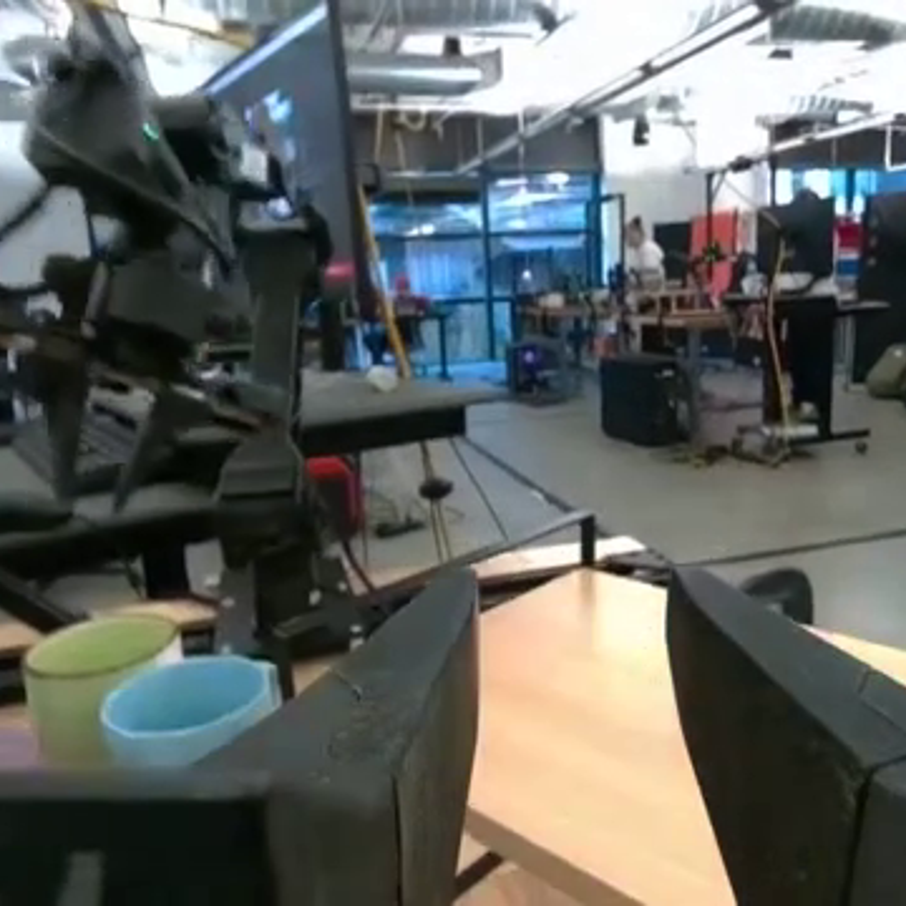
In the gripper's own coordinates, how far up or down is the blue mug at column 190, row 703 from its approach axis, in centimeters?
down by 25.1
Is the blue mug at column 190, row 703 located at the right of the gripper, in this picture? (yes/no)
No.
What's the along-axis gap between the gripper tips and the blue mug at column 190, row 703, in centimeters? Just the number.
30.6
